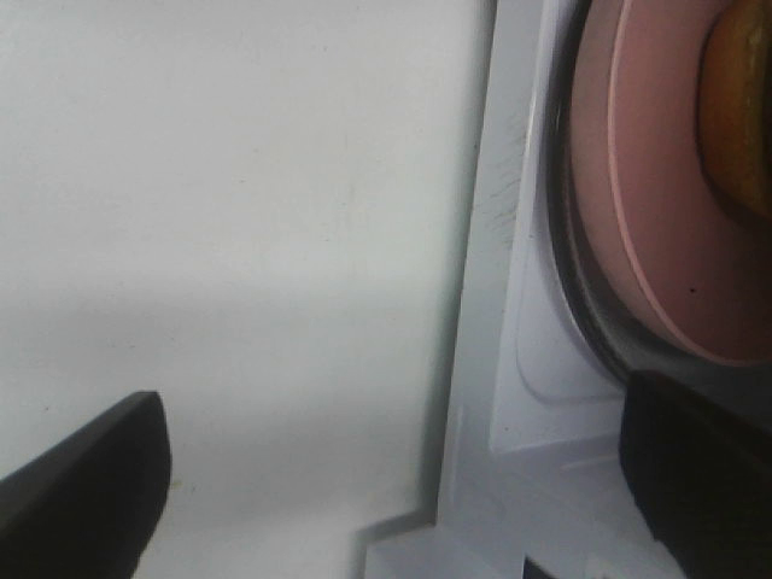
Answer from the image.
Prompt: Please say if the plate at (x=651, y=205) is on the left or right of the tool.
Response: That's right.

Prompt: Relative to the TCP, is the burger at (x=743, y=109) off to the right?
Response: Yes

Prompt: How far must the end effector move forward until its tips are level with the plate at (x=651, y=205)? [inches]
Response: Roughly 6.0 in ahead of the tips.

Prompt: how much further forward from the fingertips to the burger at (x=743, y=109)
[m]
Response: About 0.150 m, forward only.

